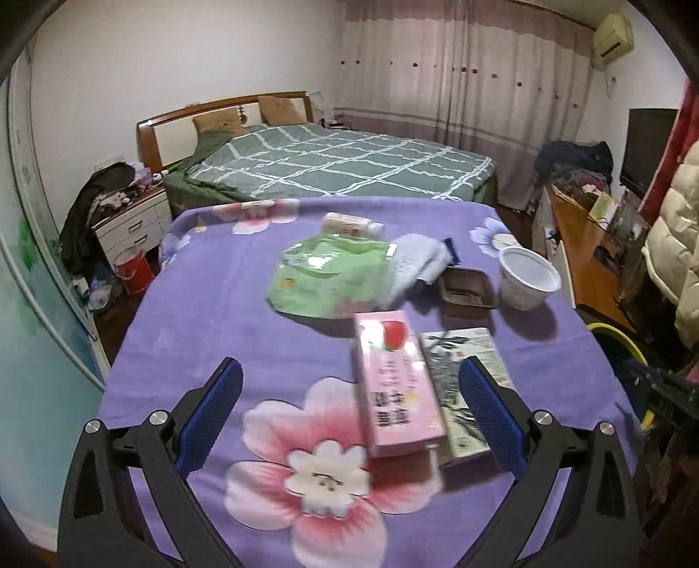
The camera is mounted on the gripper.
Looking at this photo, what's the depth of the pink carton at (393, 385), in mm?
approx. 189 millimeters
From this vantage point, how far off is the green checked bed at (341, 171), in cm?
approx. 128.4 centimeters
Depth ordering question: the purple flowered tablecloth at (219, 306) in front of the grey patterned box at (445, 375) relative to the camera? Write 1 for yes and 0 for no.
0
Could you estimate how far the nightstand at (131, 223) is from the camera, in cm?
approx. 131.6 centimeters
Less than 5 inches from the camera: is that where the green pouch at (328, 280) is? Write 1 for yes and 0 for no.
0
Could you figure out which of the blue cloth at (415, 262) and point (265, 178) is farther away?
point (265, 178)
